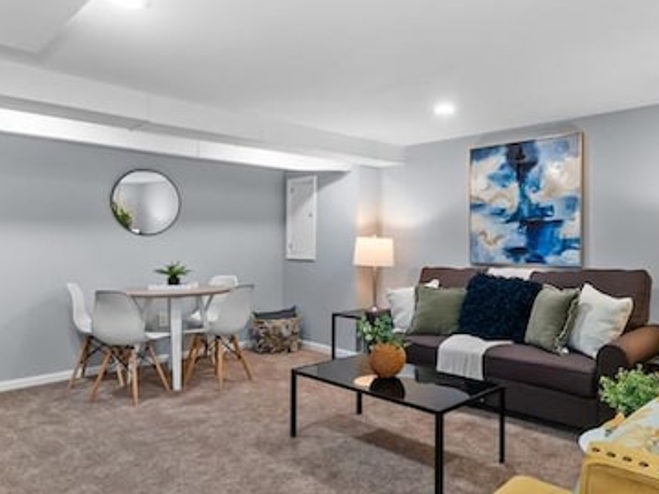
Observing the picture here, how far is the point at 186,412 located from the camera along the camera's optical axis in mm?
3976

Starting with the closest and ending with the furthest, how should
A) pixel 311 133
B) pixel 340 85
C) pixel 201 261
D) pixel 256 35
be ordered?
pixel 256 35 → pixel 340 85 → pixel 311 133 → pixel 201 261

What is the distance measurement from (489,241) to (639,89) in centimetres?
176

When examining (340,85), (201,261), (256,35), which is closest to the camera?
(256,35)

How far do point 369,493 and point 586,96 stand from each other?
281 cm

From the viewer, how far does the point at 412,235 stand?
5238 mm

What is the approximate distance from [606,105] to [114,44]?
3134 mm

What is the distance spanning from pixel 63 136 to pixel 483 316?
3.61 metres

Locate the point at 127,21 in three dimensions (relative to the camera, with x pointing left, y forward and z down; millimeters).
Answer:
(893, 2588, -1036)

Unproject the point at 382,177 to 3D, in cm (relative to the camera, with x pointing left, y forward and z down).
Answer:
(-60, 558, -75)

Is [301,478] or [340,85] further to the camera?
[340,85]

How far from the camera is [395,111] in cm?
395

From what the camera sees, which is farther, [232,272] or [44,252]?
[232,272]

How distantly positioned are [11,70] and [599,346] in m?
3.82

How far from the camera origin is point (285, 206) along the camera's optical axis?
21.2 feet

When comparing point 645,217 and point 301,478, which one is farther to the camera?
point 645,217

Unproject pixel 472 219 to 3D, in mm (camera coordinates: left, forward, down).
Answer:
(-1305, 4560, -248)

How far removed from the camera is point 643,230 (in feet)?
11.4

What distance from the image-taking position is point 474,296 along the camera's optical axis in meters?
4.01

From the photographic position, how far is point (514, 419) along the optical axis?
11.2ft

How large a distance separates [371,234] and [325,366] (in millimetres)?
2405

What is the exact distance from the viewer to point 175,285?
5.00m

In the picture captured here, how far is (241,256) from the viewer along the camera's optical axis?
6.15m
